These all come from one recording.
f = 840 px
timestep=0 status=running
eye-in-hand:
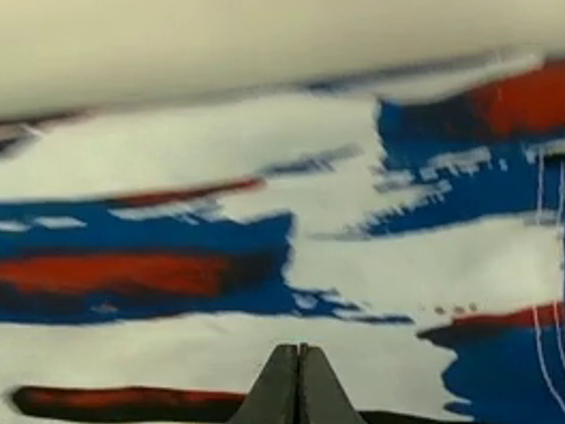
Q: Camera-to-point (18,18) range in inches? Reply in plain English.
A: From where the picture was taken, point (18,18) is about 13.1 inches away.
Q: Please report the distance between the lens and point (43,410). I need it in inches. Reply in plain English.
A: The camera sees point (43,410) at a depth of 10.8 inches.
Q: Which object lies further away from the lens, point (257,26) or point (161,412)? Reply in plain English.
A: Ranking point (257,26) and point (161,412) by depth, the farther comes out as point (257,26).
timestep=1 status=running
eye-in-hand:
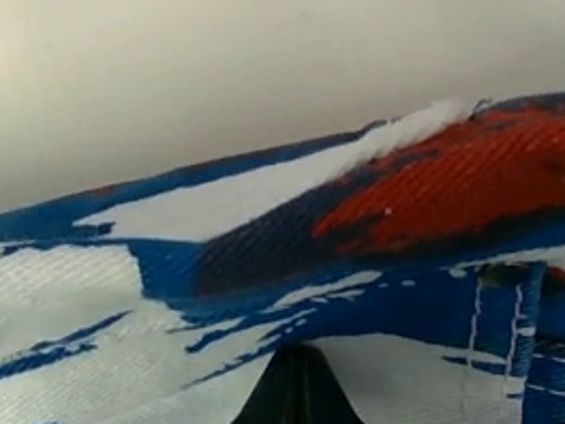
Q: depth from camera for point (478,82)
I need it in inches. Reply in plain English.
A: Point (478,82) lies at roughly 5.9 inches from the camera.
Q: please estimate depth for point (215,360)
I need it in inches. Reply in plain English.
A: Measured from the camera, point (215,360) is 5.3 inches away.
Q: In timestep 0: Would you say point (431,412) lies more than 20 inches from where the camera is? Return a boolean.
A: False
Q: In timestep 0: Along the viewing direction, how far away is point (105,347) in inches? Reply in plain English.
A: From the lens, point (105,347) is about 10.7 inches away.
